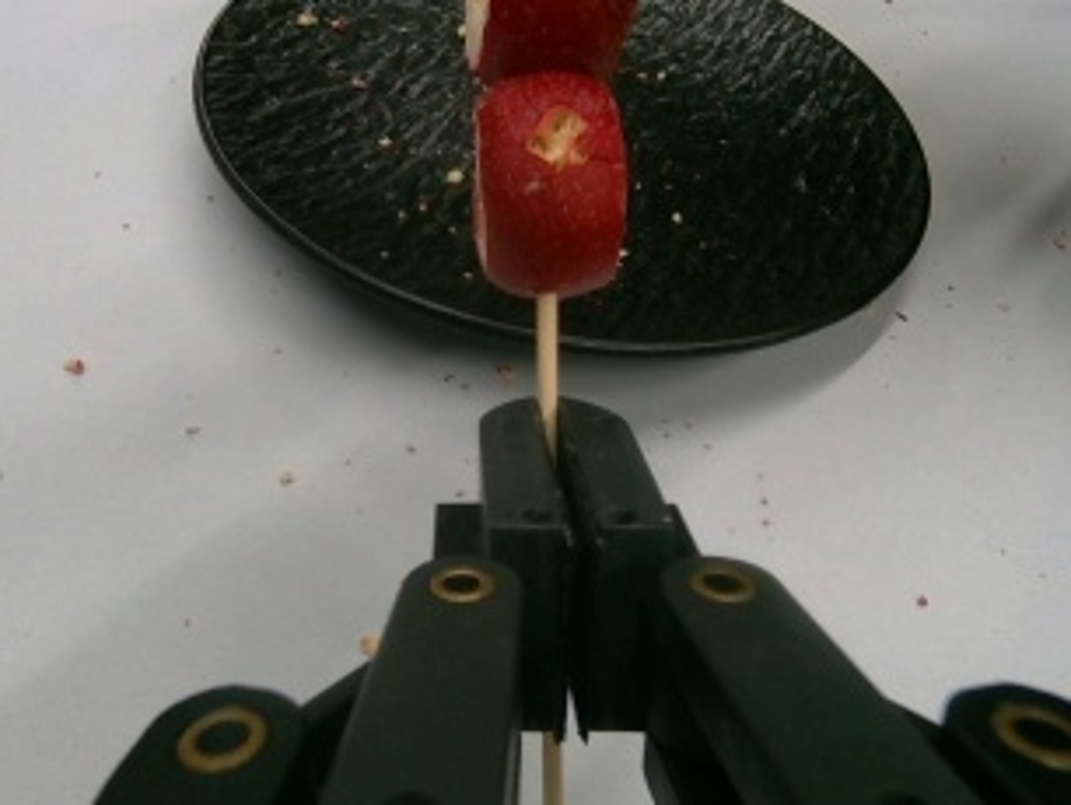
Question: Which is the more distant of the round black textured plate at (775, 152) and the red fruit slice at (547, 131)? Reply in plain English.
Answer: Of the two, the round black textured plate at (775, 152) and the red fruit slice at (547, 131), the farther is the round black textured plate.

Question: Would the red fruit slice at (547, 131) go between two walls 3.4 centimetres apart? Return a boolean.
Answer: True

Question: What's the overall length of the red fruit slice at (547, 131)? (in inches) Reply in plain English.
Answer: End to end, the red fruit slice at (547, 131) spans about 1.0 inches.

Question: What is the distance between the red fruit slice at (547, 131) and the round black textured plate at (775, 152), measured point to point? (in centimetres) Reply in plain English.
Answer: Measured in 3D, the distance from the red fruit slice at (547, 131) to the round black textured plate at (775, 152) is 17.0 centimetres.

